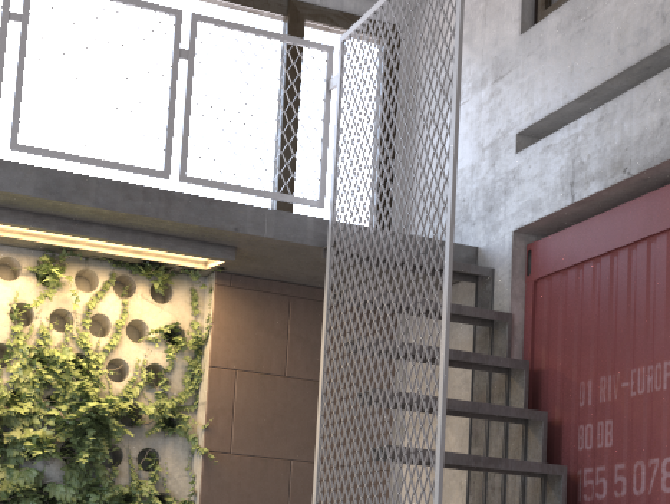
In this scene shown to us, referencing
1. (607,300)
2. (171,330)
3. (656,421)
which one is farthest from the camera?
(171,330)

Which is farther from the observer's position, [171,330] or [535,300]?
[171,330]

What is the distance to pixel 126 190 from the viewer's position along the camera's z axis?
6.56 metres

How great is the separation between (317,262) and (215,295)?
2.27 feet

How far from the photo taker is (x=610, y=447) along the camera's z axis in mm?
6082

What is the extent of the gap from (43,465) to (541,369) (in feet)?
9.29

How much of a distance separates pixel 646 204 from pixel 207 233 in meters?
2.26

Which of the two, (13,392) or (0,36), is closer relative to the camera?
(0,36)

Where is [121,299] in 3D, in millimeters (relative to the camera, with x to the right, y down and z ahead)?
(-1268, 281, 7443)

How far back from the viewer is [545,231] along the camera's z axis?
7035 mm

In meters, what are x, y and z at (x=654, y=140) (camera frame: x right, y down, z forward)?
(1.47, -0.50, 6.03)

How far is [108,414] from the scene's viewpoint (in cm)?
713

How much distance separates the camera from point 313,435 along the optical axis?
7551 mm

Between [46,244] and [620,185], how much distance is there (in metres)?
3.17

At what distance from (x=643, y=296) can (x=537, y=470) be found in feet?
3.17

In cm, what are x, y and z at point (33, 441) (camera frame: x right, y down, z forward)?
(-168, 105, 687)

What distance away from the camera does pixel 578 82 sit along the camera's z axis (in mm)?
6716

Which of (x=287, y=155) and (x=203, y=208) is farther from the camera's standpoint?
(x=287, y=155)

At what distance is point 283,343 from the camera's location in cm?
761

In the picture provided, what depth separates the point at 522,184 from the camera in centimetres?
704

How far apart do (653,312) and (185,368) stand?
286 centimetres

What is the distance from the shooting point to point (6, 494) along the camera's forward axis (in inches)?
268

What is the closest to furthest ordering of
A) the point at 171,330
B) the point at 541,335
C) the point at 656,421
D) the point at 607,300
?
the point at 656,421 < the point at 607,300 < the point at 541,335 < the point at 171,330
